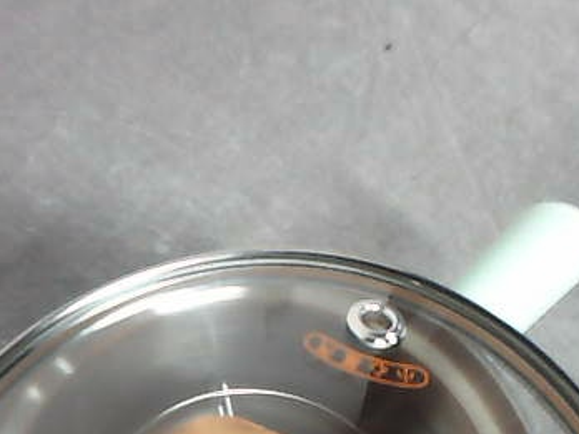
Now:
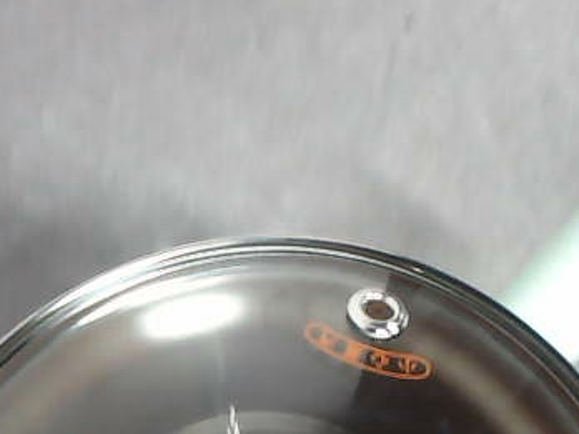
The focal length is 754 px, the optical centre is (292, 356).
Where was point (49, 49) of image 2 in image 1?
[60, 62]
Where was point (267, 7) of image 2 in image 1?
[260, 29]
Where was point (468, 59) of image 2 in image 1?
[441, 80]
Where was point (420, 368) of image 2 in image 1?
moved
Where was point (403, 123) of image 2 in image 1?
[382, 138]
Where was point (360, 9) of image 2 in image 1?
[344, 32]
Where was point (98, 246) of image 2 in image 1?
[105, 243]
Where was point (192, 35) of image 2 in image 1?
[191, 53]
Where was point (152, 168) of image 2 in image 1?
[154, 173]
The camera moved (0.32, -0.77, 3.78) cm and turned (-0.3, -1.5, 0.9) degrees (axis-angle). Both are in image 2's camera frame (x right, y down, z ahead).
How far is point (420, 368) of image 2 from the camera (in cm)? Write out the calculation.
Same point in image 1: it moved, so can't triangulate
Estimated depth ≈ 18.1 cm
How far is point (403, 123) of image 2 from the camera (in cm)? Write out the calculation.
Same point in image 1: (382, 138)
Lens distortion: small
With the camera's turn undone = (382, 138) rotated by (0.3, 1.5, -0.9) degrees = (399, 131)
Shift in y = 131 − 123 = 8 px, too small to triangulate
Estimated depth ≈ 37.6 cm
